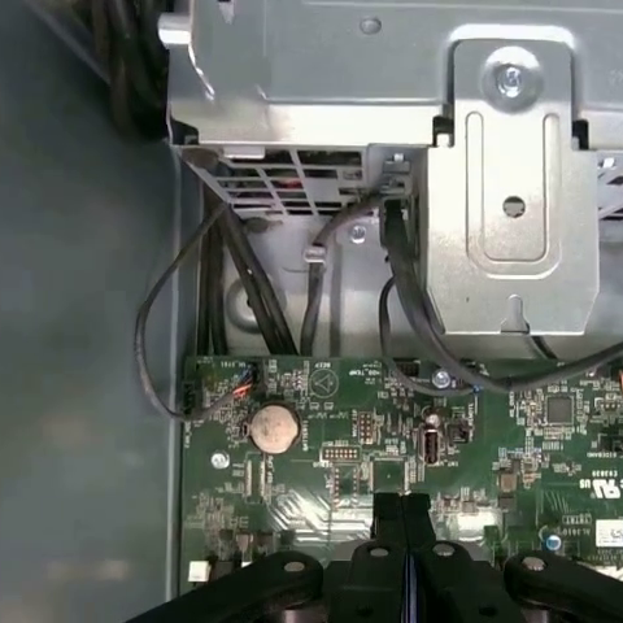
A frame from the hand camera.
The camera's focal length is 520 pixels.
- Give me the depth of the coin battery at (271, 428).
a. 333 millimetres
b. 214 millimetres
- b. 214 millimetres
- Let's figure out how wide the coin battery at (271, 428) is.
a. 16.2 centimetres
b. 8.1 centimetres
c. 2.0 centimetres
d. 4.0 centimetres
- c. 2.0 centimetres
